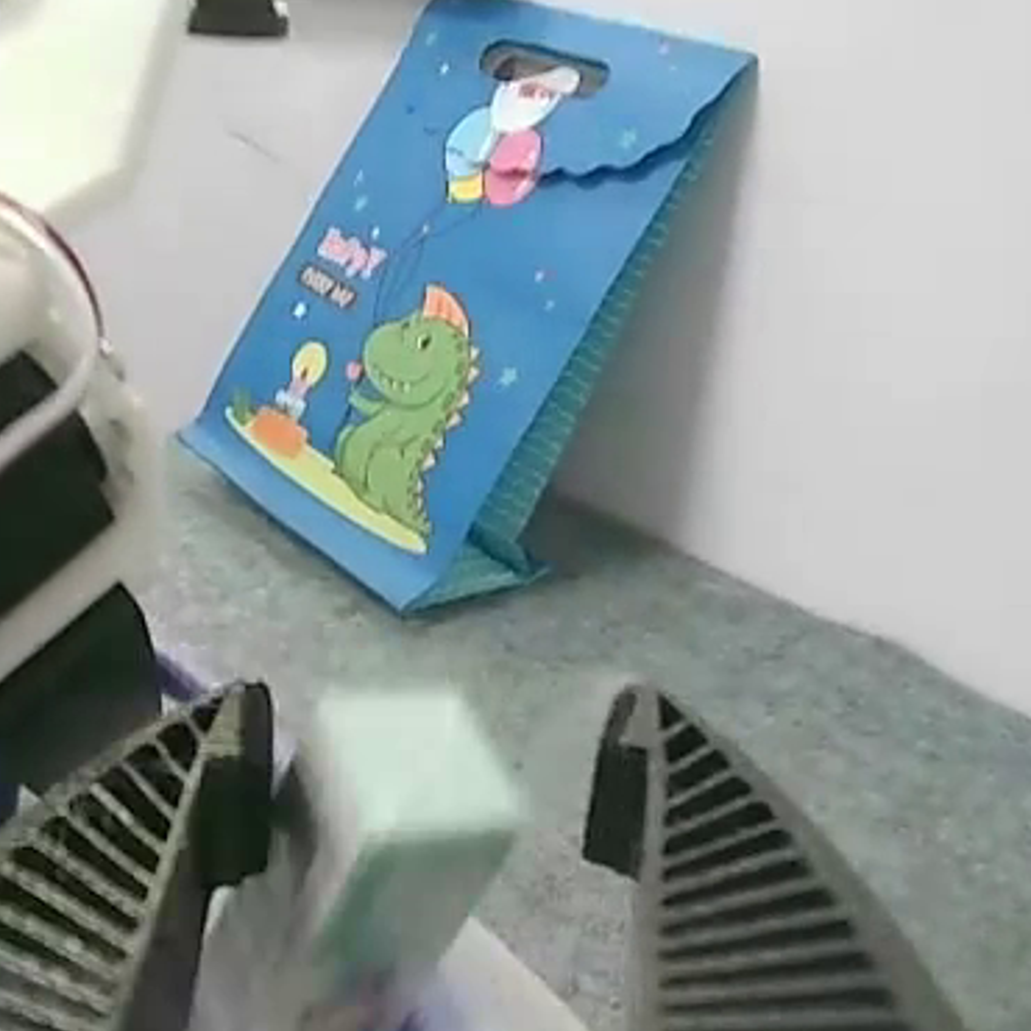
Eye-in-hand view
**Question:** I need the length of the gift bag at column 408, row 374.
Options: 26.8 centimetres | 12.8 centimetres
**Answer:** 26.8 centimetres

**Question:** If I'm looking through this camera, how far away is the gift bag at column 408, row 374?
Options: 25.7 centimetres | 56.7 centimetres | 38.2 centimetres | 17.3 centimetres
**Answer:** 56.7 centimetres

